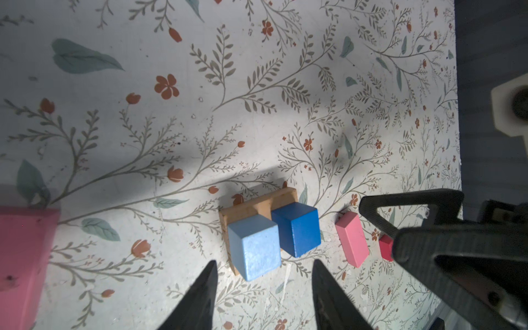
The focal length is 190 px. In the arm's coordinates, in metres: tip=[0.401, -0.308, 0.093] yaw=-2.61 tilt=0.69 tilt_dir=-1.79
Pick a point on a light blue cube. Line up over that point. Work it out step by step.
Light blue cube: pixel (254, 247)
Going straight down, the gripper lands at: (234, 244)
Error right in the picture ≈ 0.011 m
Error up in the picture ≈ -0.001 m
Picture right, in the arm's axes = (cos(yaw), sin(yaw)) = (cos(-2.61), sin(-2.61)) = (-0.862, -0.507)
Picture up, in the arm's axes = (-sin(yaw), cos(yaw)) = (0.507, -0.862)
Move = error right × picture right + error up × picture up = 0.011 × (-0.862, -0.507) + (-0.001) × (0.507, -0.862) = (-0.010, -0.005) m
Goal = tip + move = (0.401, -0.308) + (-0.010, -0.005) = (0.391, -0.313) m
Distance to move = √((-0.010)² + (-0.005)²) = 0.011 m
Lined up to begin with (within 0.02 m)? 0.011 < 0.02, so yes
